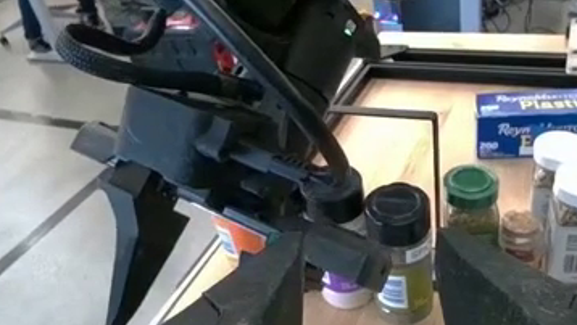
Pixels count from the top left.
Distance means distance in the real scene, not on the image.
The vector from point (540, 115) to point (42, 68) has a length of 364.7 cm.
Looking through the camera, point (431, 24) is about 250.3 cm away.
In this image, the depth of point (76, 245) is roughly 198.2 cm.
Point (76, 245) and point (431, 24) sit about 185.1 cm from each other.
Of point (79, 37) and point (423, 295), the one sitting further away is point (423, 295).
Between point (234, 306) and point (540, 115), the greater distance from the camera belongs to point (540, 115).
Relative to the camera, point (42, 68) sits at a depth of 359.6 cm.
